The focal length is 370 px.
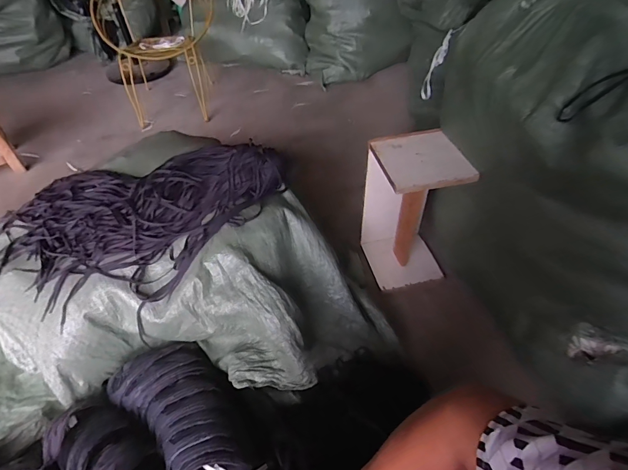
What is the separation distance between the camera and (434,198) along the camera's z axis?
1.195m

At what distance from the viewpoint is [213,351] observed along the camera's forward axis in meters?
0.924

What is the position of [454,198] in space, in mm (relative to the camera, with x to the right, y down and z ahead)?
(415, -106, 1090)

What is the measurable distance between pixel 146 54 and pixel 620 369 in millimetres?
2141

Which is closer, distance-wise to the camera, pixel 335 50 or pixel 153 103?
pixel 153 103

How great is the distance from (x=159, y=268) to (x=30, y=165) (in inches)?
53.94

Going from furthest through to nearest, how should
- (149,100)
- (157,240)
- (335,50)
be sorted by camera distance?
(335,50) → (149,100) → (157,240)

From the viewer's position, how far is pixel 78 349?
2.644ft

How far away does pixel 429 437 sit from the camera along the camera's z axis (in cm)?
36.2

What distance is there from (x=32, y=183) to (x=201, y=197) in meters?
1.215

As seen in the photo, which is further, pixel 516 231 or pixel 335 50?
pixel 335 50

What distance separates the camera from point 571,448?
9.74 inches

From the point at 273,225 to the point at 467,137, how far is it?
1.722 feet

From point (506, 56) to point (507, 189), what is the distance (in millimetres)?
281

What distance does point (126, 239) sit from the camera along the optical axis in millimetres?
822

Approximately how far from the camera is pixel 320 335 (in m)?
1.002

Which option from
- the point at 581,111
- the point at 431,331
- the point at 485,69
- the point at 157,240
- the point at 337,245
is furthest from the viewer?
the point at 337,245

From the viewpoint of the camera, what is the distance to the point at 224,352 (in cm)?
92.0

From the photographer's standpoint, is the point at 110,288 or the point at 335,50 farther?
the point at 335,50

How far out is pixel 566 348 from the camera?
2.766ft

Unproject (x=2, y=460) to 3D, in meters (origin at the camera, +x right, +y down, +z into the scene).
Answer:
(-0.658, 0.477, 0.783)

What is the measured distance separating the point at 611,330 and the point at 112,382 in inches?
42.12

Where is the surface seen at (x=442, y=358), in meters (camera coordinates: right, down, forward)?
(0.355, 0.341, 1.024)
